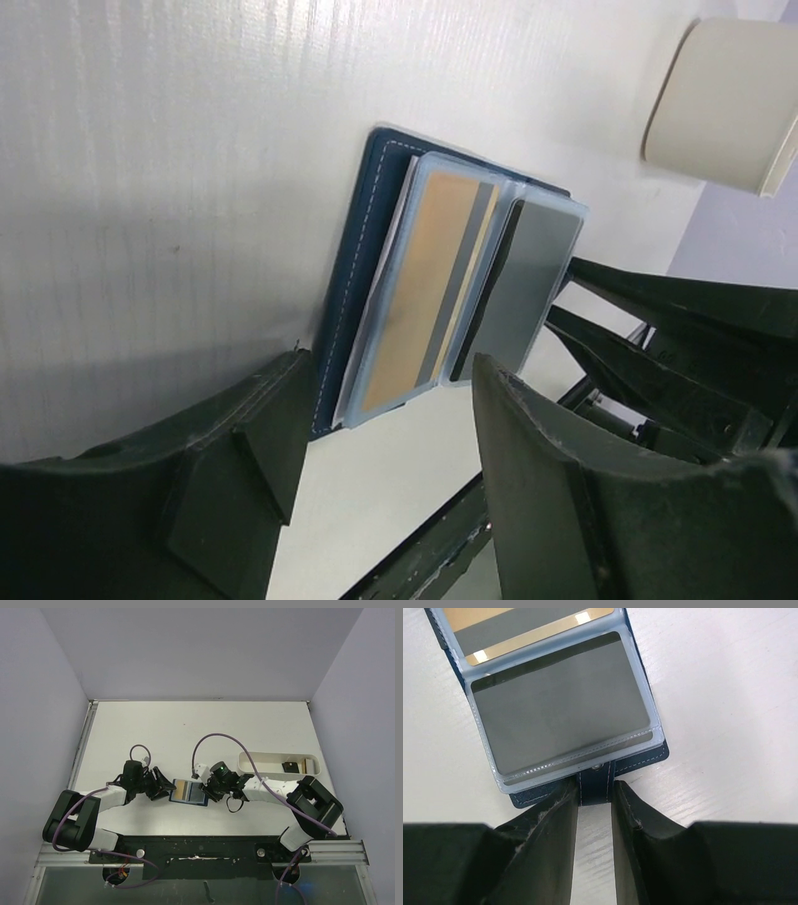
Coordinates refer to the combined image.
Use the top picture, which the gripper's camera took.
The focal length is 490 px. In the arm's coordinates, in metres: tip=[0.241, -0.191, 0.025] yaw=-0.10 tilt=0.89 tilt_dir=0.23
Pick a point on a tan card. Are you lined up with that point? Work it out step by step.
Tan card: pixel (431, 281)
Going straight down, the gripper lands at: (349, 329)
Error right in the image ≈ 0.037 m
Error up in the image ≈ 0.002 m
Image right, in the arm's axes = (cos(yaw), sin(yaw)) = (cos(-0.10), sin(-0.10)) = (0.995, -0.100)
Image up, in the arm's axes = (-sin(yaw), cos(yaw)) = (0.100, 0.995)
Move = error right · image right + error up · image up = 0.037 · (0.995, -0.100) + 0.002 · (0.100, 0.995) = (0.037, -0.002) m
New position = tip + move = (0.241, -0.191) + (0.037, -0.002) = (0.278, -0.193) m
Length of the move = √(0.037² + (-0.002)²) = 0.037 m
Lined up (within 0.02 m)? 0.037 ≥ 0.02, so no
